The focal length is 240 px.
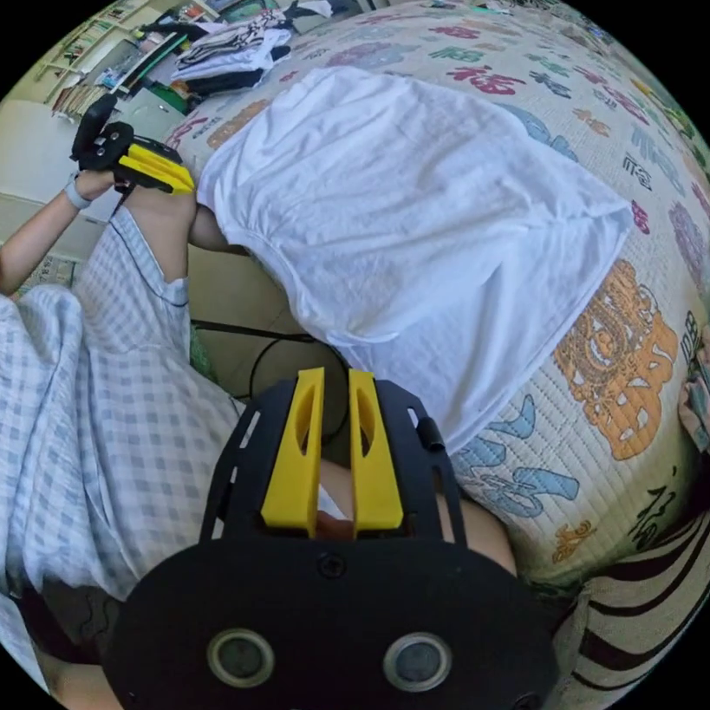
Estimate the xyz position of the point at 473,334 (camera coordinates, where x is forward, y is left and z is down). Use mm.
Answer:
(184, -95, -18)

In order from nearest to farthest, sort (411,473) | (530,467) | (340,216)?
(411,473) → (530,467) → (340,216)

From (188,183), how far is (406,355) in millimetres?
481

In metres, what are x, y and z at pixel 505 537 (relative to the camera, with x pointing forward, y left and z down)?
(0.172, -0.154, 0.172)

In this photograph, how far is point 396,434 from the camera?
0.081 m

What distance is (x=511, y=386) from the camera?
168 mm

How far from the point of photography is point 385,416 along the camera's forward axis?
0.089 m

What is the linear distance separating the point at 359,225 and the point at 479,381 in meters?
0.177

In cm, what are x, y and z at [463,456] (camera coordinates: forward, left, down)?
(18.8, -9.5, 8.5)

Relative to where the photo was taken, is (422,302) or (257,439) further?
(422,302)

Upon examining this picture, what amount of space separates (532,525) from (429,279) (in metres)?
0.235

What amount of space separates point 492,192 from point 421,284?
12.3 cm

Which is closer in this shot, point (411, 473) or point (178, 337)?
point (411, 473)

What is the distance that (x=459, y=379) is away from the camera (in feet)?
0.605

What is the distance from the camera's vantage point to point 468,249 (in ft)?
0.609

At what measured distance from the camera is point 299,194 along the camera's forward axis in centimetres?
25.0

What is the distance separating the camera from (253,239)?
0.281 m

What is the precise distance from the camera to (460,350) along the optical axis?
187 millimetres

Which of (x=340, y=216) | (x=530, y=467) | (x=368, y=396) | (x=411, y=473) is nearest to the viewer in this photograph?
(x=411, y=473)

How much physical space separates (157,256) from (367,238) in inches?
11.73

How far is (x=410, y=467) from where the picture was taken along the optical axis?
0.070 metres

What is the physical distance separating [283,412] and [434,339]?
145 millimetres

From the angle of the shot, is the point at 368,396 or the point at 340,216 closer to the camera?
the point at 368,396
